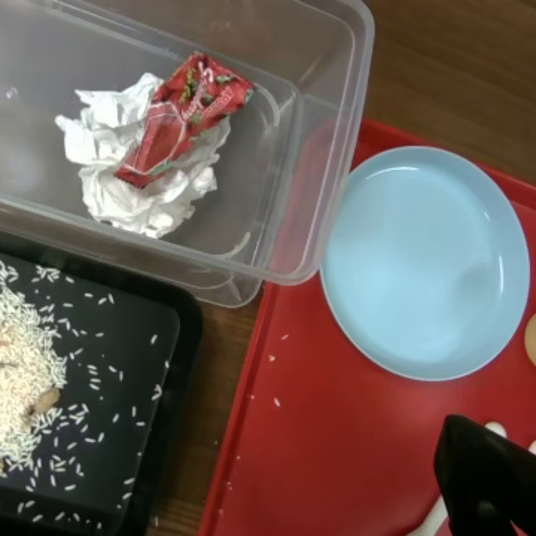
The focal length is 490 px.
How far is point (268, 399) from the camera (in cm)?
35.7
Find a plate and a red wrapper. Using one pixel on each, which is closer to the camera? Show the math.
Plate: at (425, 268), depth ~ 39.4 cm
Red wrapper: at (207, 91), depth ~ 35.4 cm
Depths: 35.4 < 39.4
Answer: red wrapper
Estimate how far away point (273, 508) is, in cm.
34.8
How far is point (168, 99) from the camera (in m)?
0.337
